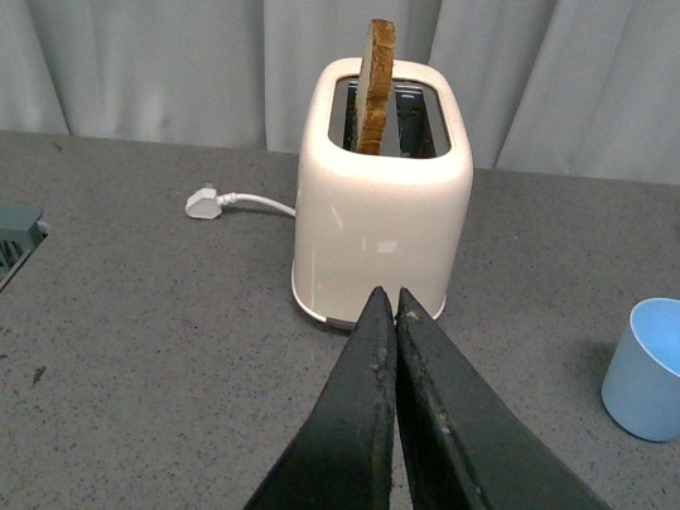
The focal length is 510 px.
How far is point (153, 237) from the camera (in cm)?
52.1
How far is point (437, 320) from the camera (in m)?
0.452
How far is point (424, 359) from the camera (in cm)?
7.7
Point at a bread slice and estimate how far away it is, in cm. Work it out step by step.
Position in the image: (381, 37)
Endpoints: (363, 153), (384, 20)
Span in pixels = sqrt((384 - 363)^2 + (153 - 20)^2) = 135 px
Real span: about 9.8 cm
Depth = focal length * real span / span in pixels = 510 * 9.8 / 135 = 37.0 cm
